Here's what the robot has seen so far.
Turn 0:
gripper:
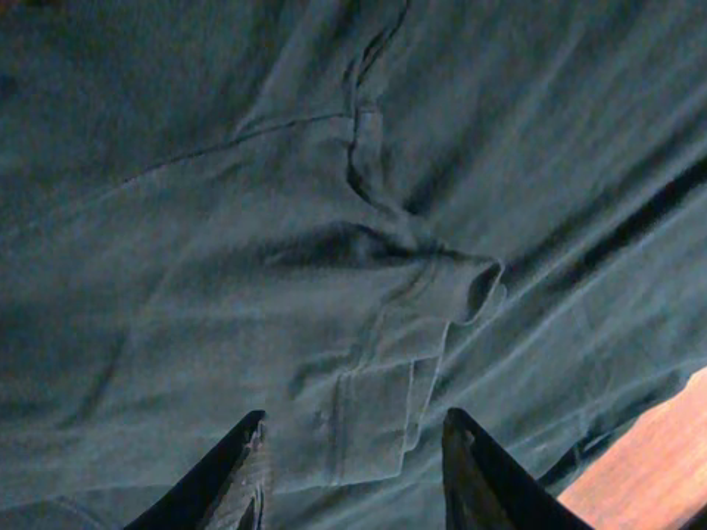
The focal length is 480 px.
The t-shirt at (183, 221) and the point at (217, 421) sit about 70 mm from each other.
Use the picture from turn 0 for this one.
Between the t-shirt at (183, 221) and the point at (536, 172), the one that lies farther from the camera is the point at (536, 172).
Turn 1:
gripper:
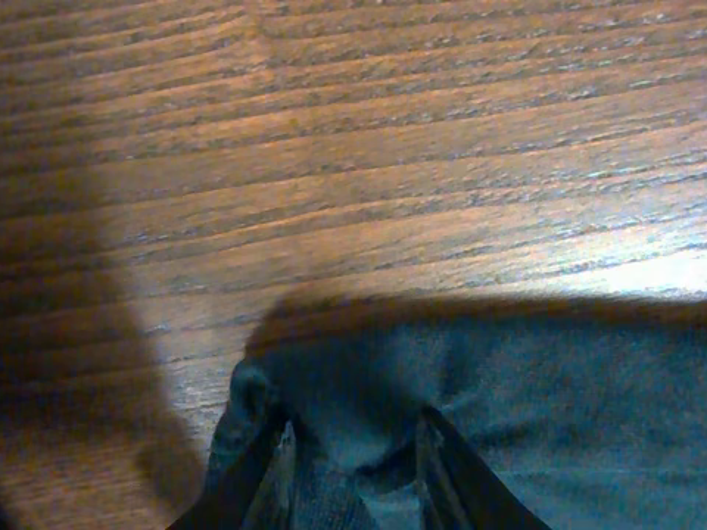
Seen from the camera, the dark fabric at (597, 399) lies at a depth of 100 mm.
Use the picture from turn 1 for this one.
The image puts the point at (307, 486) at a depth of 99 mm.
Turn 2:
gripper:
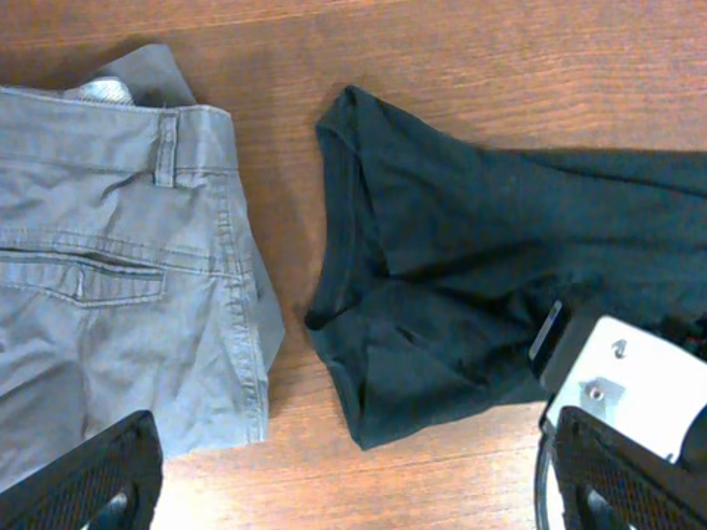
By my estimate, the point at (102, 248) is 296 mm from the camera.
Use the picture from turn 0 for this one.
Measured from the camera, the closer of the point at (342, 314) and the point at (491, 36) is the point at (491, 36).
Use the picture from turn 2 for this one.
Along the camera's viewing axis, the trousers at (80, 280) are 301 mm out.
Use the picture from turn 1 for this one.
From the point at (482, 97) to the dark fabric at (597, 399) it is 67 mm.
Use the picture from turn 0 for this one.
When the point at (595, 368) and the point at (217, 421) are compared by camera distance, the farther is the point at (595, 368).
